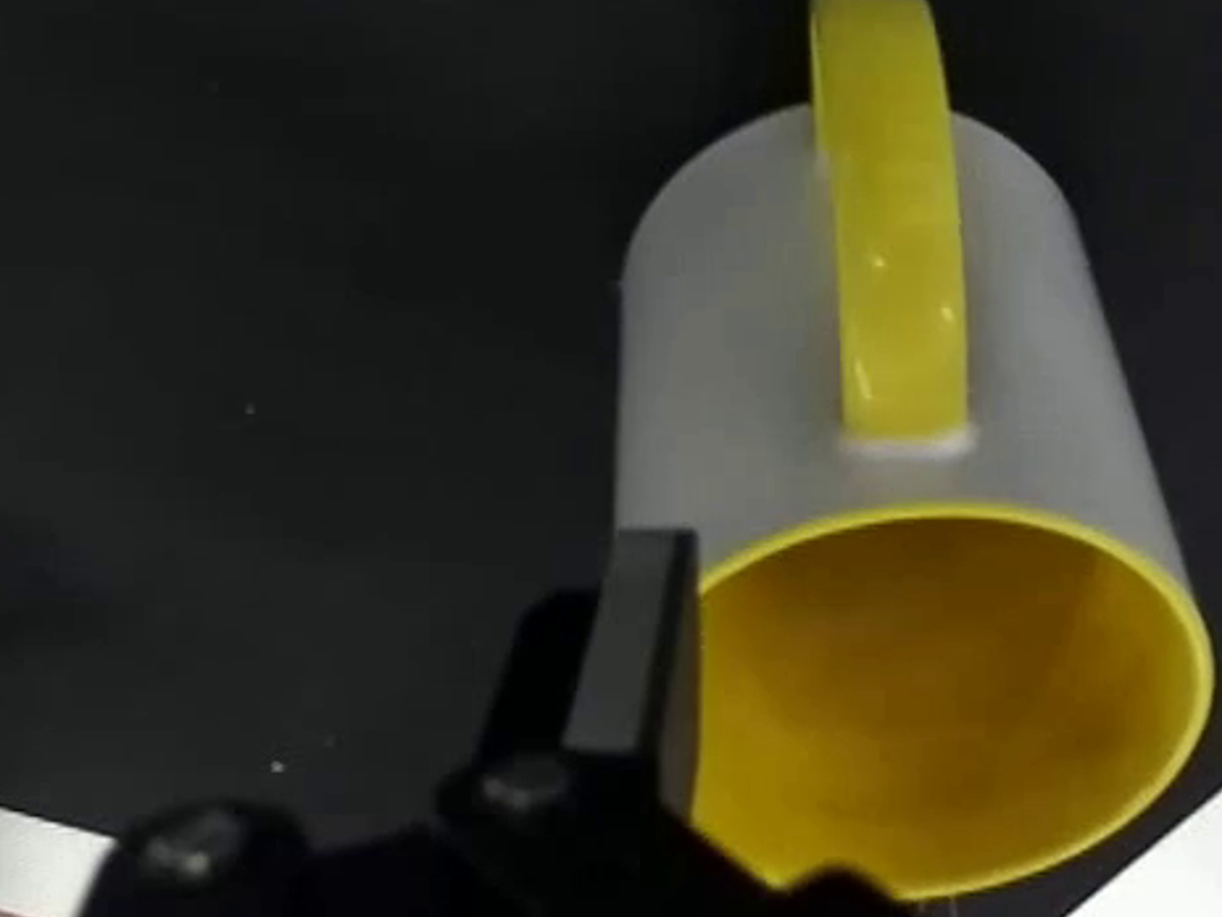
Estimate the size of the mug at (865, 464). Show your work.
Physical span ≈ 12.3 cm
Edges: (757, 123), (999, 881)
Apparent span = √((999 - 757)² + (881 - 123)²) = 796 px
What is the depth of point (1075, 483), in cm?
23.0
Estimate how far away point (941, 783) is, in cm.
28.0
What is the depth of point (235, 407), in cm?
32.6
